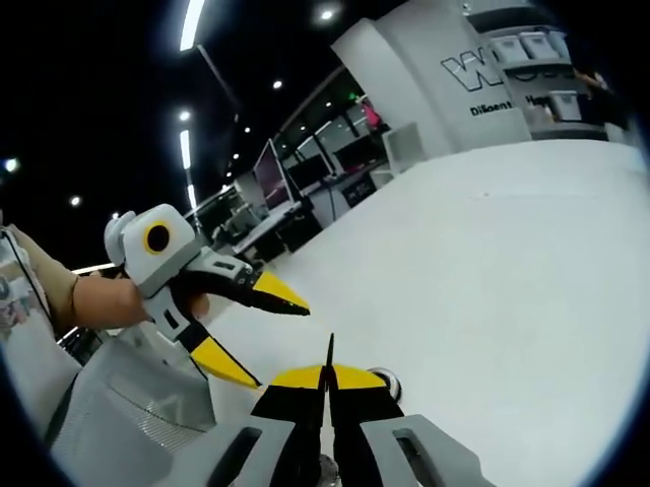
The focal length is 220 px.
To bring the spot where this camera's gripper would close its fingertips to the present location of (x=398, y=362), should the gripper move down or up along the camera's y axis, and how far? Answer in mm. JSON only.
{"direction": "down", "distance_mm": 35}

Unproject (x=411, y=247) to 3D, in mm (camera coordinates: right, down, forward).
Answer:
(138, -17, 333)

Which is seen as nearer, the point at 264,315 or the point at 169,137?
the point at 264,315

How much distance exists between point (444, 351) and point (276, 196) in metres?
0.740

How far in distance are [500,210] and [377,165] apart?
1.939 m

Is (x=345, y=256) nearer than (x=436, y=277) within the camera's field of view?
No

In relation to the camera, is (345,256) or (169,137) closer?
(345,256)

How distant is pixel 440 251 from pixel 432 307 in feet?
0.367

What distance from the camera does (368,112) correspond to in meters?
1.979

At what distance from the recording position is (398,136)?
4.947 feet

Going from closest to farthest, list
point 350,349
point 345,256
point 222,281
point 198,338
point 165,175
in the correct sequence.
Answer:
point 198,338, point 222,281, point 350,349, point 345,256, point 165,175

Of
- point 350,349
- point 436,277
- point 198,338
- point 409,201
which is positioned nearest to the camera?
point 198,338

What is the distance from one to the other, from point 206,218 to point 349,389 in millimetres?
3741

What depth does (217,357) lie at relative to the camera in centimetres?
11.9

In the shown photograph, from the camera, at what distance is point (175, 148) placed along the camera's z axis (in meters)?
2.313

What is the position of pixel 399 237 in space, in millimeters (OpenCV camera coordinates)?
(135, -36, 385)

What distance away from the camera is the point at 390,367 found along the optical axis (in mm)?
172

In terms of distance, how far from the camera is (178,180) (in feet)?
10.371

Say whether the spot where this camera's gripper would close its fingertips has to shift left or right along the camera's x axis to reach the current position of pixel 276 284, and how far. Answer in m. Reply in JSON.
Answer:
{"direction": "left", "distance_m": 0.043}

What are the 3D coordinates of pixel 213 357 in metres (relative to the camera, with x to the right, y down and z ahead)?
(-0.076, 0.067, 0.119)

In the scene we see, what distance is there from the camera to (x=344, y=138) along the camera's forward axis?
334.6cm

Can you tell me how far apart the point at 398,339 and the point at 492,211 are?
0.282 metres

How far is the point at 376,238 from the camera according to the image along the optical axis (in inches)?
17.04

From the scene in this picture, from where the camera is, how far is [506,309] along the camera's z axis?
14.5cm

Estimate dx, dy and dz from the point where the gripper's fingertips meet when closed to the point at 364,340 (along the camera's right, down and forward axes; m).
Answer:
(0.036, 0.029, 0.094)

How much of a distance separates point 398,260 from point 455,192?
0.900 ft

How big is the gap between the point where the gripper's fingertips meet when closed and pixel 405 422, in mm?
81
